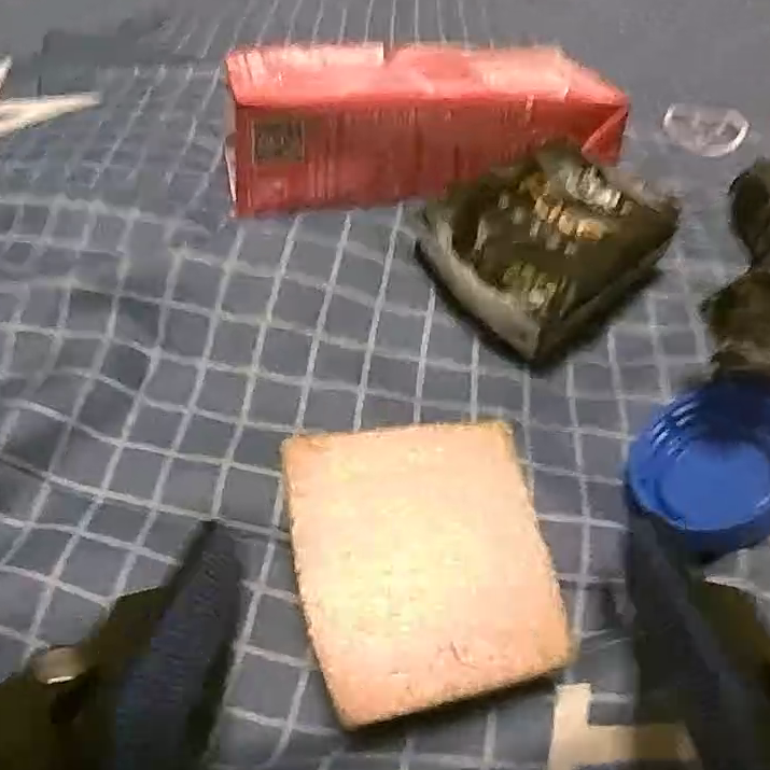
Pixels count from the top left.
Query: Which direction, left or right from the camera's perspective, does the black foil wrapper travel if someone pushes it directly away from the tan sponge?
Result: right
Query: If the image were spun a whole turn in its own plane, would the blue lid lie to the left or right of the black foil wrapper?
Result: right
Query: Which side of the tan sponge needs a block so the blue lid can't slide sideways into it, left or right, from the camera's view?
Result: right
Query: If the arm drove the camera straight at either of the tan sponge or the black foil wrapper at the same speed, which would leave more time to stop before impact?
Result: the black foil wrapper
